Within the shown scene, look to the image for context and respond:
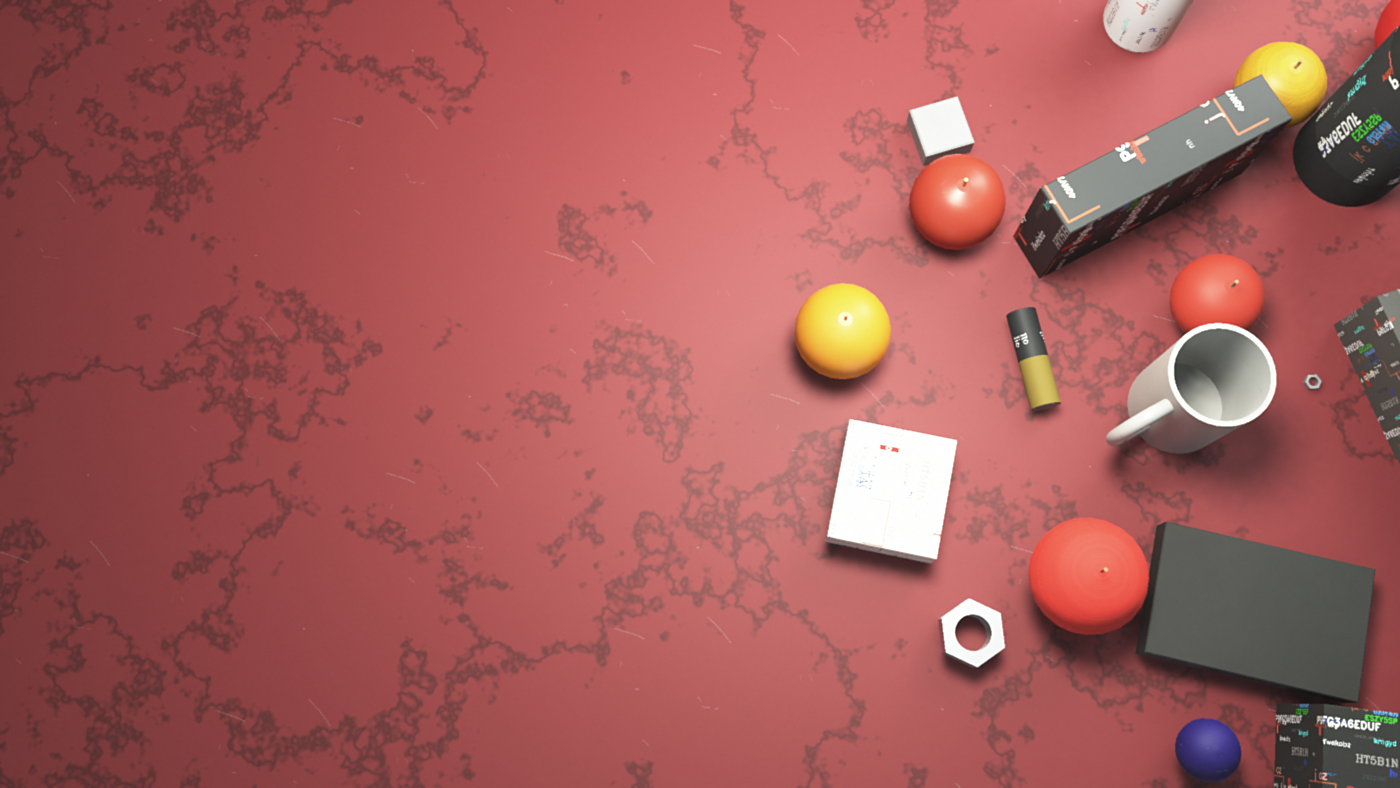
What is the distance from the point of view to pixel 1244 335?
83.0 cm

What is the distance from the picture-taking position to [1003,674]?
87.9cm

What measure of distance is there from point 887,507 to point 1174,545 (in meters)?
0.191

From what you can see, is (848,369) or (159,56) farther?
(159,56)

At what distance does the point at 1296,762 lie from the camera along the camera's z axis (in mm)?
824

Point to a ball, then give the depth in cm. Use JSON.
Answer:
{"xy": [1208, 750], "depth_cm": 82.5}

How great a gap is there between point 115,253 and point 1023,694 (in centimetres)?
72.3

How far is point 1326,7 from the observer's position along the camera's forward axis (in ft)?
3.213

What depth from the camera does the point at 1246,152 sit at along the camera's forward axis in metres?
0.888

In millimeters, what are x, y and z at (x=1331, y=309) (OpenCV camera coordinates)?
(445, -60, 927)

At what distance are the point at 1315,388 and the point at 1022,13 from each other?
34.6 centimetres

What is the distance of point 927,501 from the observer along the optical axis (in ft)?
2.878

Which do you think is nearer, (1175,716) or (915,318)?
(1175,716)

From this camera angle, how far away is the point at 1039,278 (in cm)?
93.8

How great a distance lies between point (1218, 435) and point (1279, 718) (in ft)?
0.626

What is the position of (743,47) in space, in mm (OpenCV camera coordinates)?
(33, -261, 991)

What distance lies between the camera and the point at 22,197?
0.986 meters
